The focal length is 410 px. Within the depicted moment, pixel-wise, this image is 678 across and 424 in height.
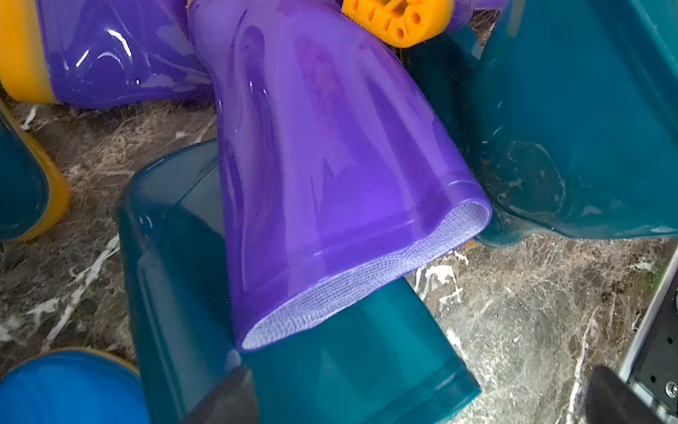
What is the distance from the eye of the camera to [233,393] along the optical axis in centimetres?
9.5

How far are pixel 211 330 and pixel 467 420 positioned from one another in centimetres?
24.1

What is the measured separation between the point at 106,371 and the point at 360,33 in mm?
277

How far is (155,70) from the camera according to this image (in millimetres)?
363

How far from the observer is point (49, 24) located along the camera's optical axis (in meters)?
0.338

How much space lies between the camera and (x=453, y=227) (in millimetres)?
231

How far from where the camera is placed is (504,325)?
0.373 m

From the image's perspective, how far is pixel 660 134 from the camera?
0.447 feet

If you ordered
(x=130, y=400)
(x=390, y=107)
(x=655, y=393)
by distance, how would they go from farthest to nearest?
1. (x=655, y=393)
2. (x=130, y=400)
3. (x=390, y=107)

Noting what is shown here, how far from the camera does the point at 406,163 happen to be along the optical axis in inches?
9.45

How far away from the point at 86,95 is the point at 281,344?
0.248m

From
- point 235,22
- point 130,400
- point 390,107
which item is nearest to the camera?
point 390,107

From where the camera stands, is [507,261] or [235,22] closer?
[235,22]

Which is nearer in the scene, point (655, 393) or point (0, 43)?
point (0, 43)

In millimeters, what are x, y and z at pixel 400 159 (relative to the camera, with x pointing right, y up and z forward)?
(38, 30, 241)

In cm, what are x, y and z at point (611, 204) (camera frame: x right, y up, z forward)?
(13.1, 0.3, 17.9)

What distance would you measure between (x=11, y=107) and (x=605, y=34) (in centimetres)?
45.0

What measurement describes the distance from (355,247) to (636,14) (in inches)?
6.46

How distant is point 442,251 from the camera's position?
239 millimetres

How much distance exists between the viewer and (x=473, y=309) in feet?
1.227

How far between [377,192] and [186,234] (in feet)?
0.417

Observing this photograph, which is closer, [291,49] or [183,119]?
[291,49]

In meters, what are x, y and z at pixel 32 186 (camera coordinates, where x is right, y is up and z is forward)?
(-0.212, 0.021, 0.342)
